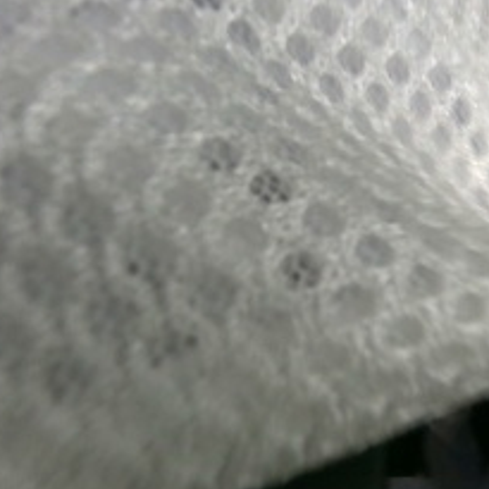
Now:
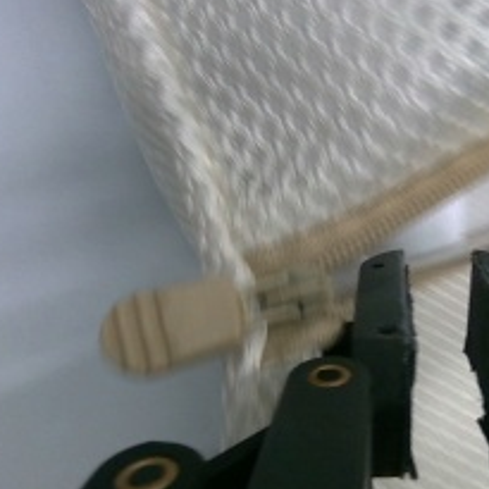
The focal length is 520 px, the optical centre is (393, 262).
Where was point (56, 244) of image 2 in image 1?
out of view
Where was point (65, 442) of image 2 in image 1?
out of view
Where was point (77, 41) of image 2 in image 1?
out of view
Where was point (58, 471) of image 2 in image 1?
out of view
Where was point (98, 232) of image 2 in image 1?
out of view
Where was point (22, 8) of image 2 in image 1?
out of view
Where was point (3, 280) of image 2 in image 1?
out of view
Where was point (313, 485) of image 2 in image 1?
on the gripper
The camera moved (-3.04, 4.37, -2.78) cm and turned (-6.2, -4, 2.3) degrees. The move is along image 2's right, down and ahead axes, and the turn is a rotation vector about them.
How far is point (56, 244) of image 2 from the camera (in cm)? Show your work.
In image 1: out of view, so can't triangulate
Depth by eye ≈ 11.5 cm
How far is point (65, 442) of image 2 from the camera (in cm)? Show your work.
In image 1: out of view, so can't triangulate
Depth by eye ≈ 10.4 cm
